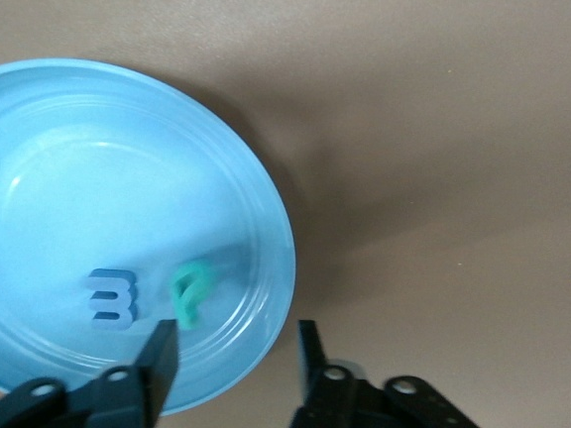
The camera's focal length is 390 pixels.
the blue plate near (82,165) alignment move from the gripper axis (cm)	left 7.6 and up 7.4
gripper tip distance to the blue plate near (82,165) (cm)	11.0
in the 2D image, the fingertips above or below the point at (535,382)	above
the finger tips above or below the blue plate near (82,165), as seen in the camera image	below
